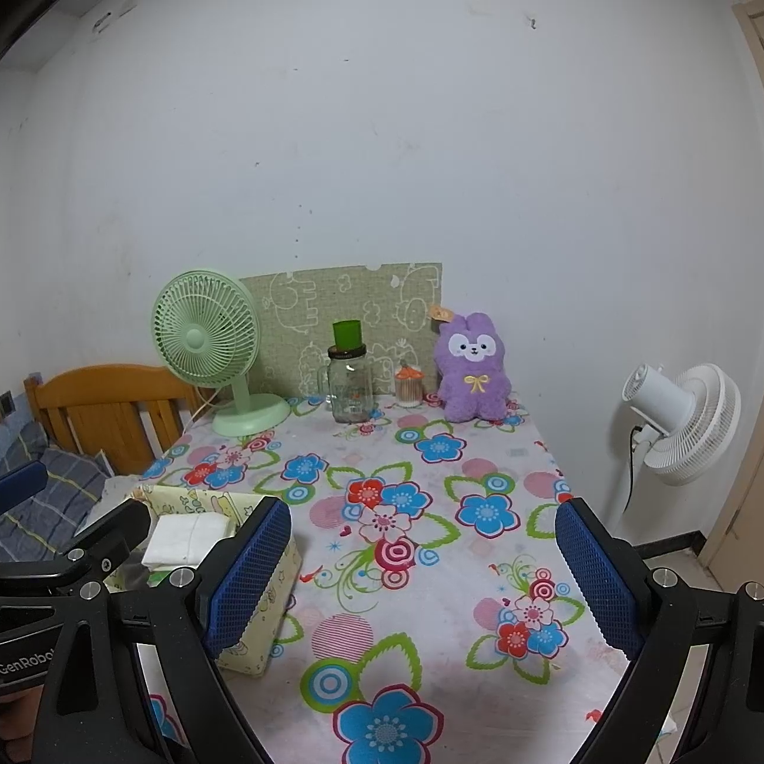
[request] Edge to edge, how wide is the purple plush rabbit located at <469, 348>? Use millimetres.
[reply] Around 120 mm across.
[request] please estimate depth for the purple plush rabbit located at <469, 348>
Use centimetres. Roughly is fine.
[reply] Depth: 67 cm.
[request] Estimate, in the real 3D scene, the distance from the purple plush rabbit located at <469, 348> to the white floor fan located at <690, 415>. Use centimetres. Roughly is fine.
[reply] Somewhere around 49 cm.
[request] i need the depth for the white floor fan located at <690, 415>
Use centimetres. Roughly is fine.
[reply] Maybe 60 cm.
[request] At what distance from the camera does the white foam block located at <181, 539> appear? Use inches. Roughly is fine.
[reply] It's 10 in away.
